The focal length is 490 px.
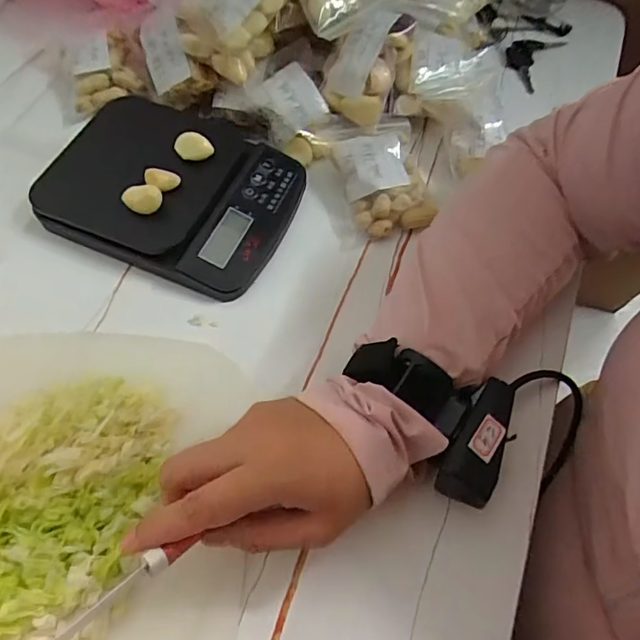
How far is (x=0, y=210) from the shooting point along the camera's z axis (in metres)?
0.39

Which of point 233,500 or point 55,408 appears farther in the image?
point 55,408

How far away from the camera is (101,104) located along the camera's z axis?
42.1cm

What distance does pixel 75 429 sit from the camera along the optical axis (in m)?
0.28

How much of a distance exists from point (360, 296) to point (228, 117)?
0.636 ft

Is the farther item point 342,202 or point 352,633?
point 342,202

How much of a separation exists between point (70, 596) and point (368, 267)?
27.1 cm

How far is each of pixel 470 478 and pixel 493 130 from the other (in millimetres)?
277

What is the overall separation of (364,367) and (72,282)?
0.22 m

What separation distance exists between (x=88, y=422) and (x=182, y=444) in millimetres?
56

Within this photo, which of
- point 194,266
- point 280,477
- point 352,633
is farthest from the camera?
point 194,266

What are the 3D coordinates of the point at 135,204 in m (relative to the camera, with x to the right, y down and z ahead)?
(-0.129, -0.081, 0.339)

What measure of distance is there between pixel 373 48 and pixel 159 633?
42.0 cm

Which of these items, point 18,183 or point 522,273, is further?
point 18,183

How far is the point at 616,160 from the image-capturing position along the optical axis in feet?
0.91

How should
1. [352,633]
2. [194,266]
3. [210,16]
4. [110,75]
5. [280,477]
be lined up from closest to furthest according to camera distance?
[280,477]
[352,633]
[194,266]
[210,16]
[110,75]

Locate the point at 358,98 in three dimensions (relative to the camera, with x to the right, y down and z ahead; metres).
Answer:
(0.031, -0.177, 0.390)

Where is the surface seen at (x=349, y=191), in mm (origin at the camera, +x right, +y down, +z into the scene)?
(23, -99, 375)

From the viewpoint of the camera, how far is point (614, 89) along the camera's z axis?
0.28m

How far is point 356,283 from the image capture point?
0.36 m

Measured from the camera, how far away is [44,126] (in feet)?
1.42

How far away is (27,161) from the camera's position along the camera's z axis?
41.6cm

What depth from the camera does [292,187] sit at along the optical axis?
1.264 ft
